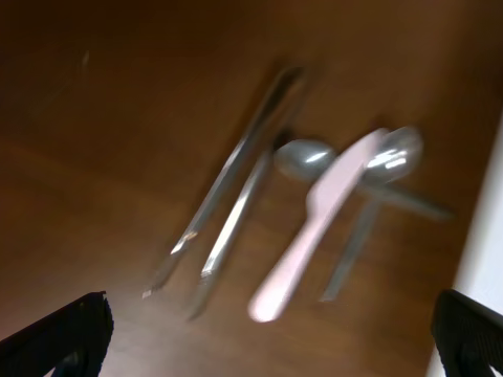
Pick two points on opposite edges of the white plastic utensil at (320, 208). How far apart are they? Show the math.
Real size ≈ 16.9 cm
Edge pixels: (255, 319), (363, 137)
Size in pixels = √((363 − 255)² + (319 − 137)²) = 212 px
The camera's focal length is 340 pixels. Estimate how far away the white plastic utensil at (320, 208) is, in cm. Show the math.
Distance from the camera = focal length × real size ÷ size in pixels = 340 × 16.9 ÷ 212 = 27.1 cm
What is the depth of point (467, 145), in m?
0.243
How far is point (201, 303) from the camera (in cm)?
28.9
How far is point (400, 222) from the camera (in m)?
0.253
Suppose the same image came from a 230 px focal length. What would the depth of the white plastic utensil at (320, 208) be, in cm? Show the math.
Distance from the camera = focal length × real size ÷ size in pixels = 230 × 16.9 ÷ 212 = 18.3 cm
